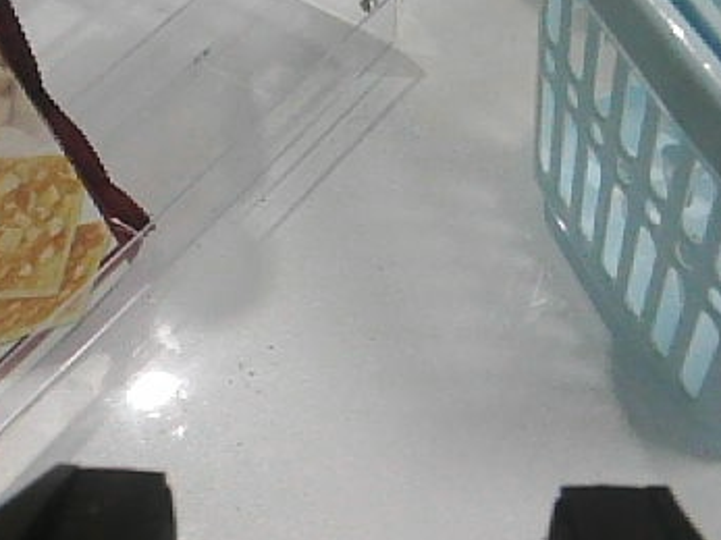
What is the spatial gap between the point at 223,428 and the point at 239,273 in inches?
2.97

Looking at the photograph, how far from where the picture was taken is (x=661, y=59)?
257 millimetres

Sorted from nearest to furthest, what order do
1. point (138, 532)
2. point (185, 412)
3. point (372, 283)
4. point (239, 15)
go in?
point (138, 532) → point (185, 412) → point (372, 283) → point (239, 15)

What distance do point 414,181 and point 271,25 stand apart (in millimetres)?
127

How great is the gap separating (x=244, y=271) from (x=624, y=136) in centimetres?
17.9

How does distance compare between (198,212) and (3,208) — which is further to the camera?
(198,212)

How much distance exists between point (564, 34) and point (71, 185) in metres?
0.192

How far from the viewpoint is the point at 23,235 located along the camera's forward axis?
15.15 inches

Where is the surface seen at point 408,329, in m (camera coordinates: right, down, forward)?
(0.020, 0.025, 0.425)

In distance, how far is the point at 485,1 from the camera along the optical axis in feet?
1.771

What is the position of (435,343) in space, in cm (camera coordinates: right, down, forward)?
(3.1, 3.1, 42.0)

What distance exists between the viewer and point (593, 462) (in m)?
0.387

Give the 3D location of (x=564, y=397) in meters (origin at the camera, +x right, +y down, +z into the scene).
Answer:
(0.081, 0.051, 0.404)

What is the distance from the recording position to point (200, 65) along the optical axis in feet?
1.702

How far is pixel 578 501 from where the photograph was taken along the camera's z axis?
0.351 feet

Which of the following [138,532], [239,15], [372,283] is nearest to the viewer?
[138,532]

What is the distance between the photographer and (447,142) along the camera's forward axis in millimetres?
484

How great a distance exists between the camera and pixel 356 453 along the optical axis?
0.393 metres

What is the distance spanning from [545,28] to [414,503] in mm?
184

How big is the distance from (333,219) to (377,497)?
135 mm

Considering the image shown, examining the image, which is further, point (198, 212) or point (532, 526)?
point (198, 212)

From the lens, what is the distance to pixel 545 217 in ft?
1.496

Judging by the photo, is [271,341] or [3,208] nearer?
[3,208]
